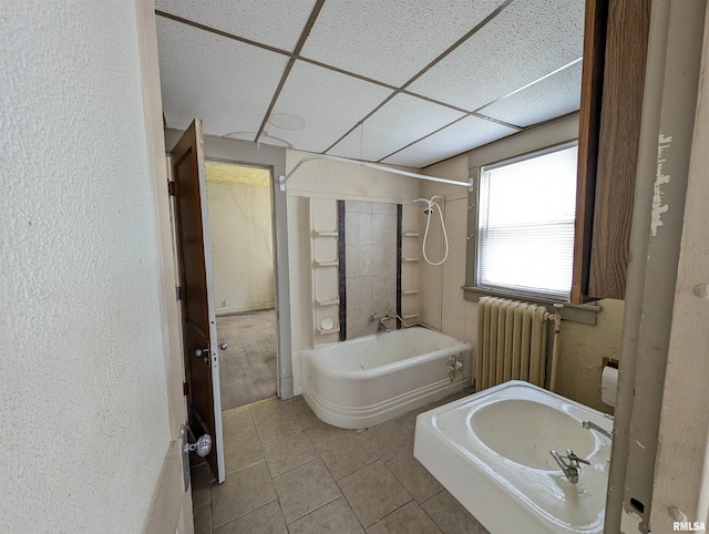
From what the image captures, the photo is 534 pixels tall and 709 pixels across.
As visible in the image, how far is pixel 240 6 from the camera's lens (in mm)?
971

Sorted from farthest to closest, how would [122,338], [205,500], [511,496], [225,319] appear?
[225,319], [205,500], [511,496], [122,338]

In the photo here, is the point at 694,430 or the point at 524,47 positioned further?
the point at 524,47

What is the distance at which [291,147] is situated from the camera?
237 centimetres

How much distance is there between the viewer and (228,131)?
1999mm

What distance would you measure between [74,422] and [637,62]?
0.91 m

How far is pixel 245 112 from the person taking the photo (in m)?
1.71

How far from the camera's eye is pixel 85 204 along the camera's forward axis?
14.4 inches

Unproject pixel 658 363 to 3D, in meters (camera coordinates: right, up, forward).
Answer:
(0.40, -0.13, 0.36)

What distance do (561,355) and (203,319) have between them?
2411 mm

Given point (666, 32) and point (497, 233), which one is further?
point (497, 233)

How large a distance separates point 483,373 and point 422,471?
3.23ft

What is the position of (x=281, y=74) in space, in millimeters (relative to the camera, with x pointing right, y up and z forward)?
(-363, 962, 1353)

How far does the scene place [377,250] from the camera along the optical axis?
9.39 feet

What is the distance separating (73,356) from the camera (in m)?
0.33

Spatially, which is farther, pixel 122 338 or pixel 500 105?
pixel 500 105

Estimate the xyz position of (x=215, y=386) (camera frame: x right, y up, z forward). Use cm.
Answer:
(-78, -67, 152)

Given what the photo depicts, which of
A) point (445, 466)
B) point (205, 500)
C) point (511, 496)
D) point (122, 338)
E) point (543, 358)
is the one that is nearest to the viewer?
point (122, 338)

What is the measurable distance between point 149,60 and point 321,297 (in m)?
2.10

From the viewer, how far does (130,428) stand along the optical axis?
46 centimetres

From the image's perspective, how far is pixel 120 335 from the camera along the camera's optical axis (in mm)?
448

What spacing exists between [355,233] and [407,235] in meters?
0.66

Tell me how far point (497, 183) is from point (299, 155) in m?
1.76
